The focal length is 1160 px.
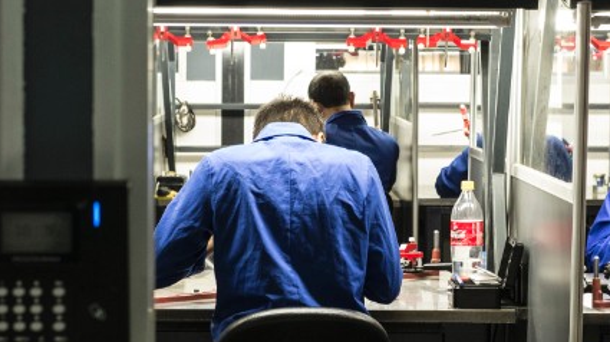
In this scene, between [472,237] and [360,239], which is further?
[472,237]

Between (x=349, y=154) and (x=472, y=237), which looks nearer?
(x=349, y=154)

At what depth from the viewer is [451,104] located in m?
6.91

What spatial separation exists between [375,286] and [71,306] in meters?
1.78

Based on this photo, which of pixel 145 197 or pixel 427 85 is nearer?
pixel 145 197

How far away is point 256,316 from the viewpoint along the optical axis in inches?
93.3

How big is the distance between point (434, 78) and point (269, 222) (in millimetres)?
4229

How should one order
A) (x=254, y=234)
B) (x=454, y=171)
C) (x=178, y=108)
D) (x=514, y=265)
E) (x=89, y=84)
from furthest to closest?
(x=178, y=108) → (x=454, y=171) → (x=514, y=265) → (x=254, y=234) → (x=89, y=84)

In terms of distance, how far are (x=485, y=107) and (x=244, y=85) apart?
105 inches

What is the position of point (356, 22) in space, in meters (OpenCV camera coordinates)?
(0.17, -0.48, 3.72)

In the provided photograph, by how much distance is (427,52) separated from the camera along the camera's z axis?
5962mm

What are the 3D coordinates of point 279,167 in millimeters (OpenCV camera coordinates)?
(-62, -9, 2781)

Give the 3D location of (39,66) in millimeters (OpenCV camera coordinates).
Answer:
(-296, -116, 1285)

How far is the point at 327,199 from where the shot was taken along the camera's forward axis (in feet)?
9.11

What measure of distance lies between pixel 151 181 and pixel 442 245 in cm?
443

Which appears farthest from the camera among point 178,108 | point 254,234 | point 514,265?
point 178,108

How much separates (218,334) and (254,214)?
32 centimetres

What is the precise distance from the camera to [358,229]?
9.25 feet

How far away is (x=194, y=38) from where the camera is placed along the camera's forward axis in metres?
6.25

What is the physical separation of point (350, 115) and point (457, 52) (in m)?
1.11

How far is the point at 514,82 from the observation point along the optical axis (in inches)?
144

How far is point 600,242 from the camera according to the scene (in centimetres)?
397

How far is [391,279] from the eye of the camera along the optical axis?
9.59ft
